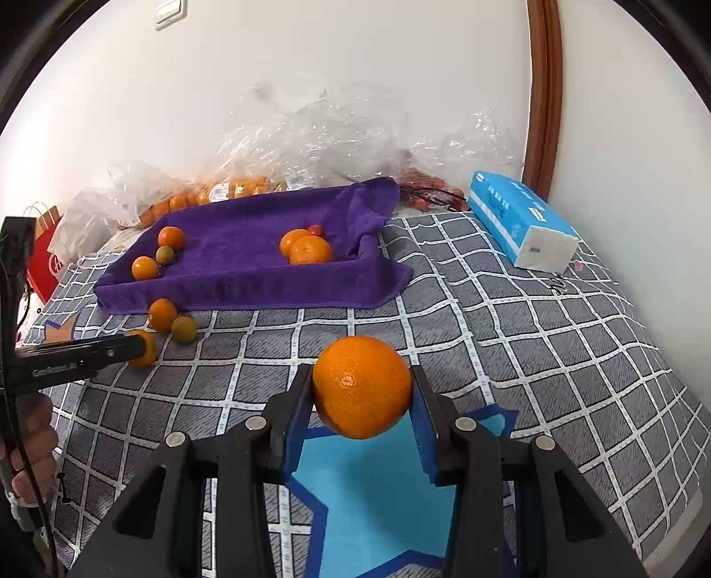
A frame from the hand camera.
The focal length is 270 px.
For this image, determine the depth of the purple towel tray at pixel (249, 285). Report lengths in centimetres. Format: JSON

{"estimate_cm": 22.0}

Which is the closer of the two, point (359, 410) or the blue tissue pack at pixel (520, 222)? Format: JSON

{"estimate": "point (359, 410)"}

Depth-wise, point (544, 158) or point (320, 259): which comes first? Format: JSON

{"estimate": "point (320, 259)"}

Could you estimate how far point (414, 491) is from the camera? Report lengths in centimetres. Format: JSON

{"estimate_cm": 11.9}

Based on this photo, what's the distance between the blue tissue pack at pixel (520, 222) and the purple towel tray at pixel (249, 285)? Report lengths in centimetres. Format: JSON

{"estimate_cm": 27.0}

